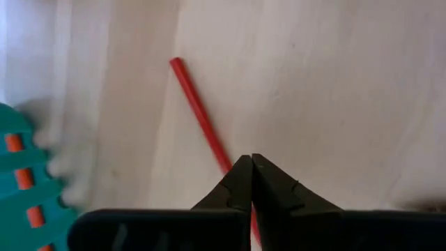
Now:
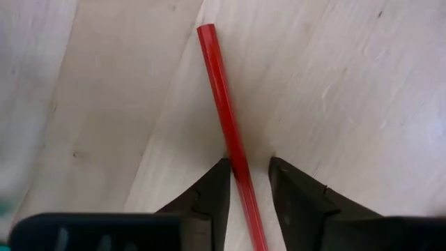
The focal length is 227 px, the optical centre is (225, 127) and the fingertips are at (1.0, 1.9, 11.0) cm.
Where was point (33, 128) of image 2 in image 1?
[91, 159]
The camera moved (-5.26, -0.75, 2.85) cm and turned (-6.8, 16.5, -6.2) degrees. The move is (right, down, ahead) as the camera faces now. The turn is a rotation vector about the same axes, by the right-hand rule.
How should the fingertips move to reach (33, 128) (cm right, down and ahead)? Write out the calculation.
In image 1: (91, 159)
Lens distortion: small
With the camera's turn undone = (91, 159) rotated by (6.8, -16.5, 6.2) degrees = (-19, 114)
Shift in x = -19 − 33 = -52 px
Pixels from centre = -19 − 225 = -244 px
Depth = (focal length × move right − pixels from centre × move ahead) / shift = (227 × (-5.26) − (-244) × 2.85) / (-52) = (-1194.02 − (-695.4)) / (-52) = -498.62 / (-52) = 9.6 cm
Right of the camera ≈ -8.3 cm
Down from the camera ≈ 0.0 cm
From the fingertips = (right, down, depth) − fingertips = (-8.3, 0.0, 9.6) − (1.0, 1.9, 11.0) = (-9.3, -1.9, -1.4) cm
Between the fingers? no
